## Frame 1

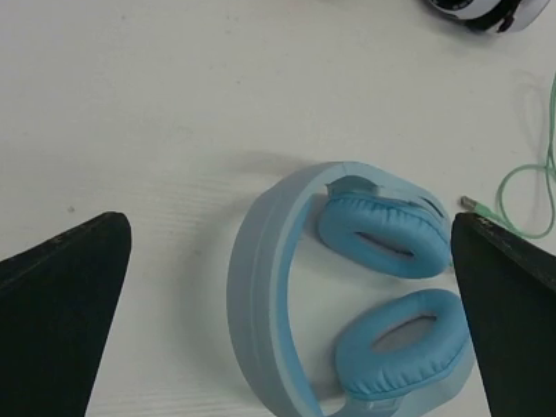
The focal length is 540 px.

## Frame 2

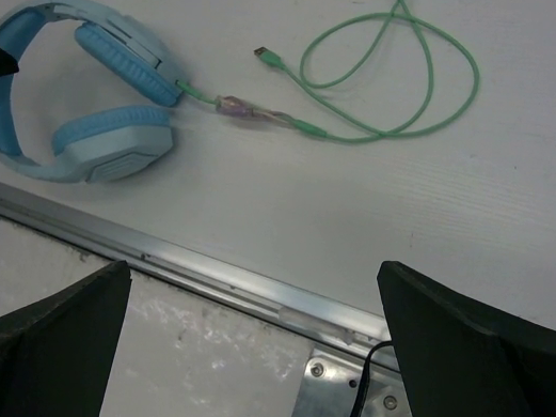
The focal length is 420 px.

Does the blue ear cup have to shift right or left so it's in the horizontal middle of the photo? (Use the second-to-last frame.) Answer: Left.
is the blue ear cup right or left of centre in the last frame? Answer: Left.
